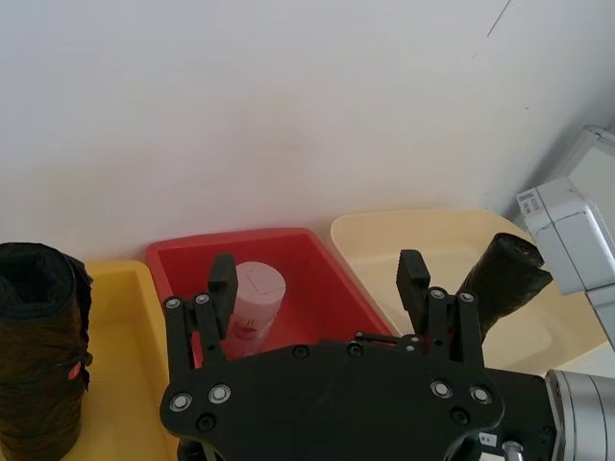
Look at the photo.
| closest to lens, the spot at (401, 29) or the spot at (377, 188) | The spot at (401, 29) |
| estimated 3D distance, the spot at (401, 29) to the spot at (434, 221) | 31.0 cm |
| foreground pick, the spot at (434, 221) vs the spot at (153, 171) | The spot at (153, 171) |
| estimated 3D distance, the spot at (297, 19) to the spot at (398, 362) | 27.1 cm |
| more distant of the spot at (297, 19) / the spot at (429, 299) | The spot at (297, 19) |
